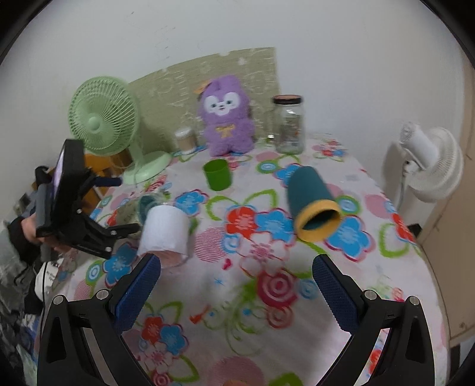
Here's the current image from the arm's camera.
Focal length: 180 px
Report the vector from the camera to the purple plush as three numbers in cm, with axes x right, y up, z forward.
(-3.2, 23.7, 41.7)
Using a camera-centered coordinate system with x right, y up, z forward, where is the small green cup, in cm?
(-4.0, 6.7, 37.1)
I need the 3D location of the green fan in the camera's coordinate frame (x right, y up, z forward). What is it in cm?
(-30.2, 19.6, 29.9)
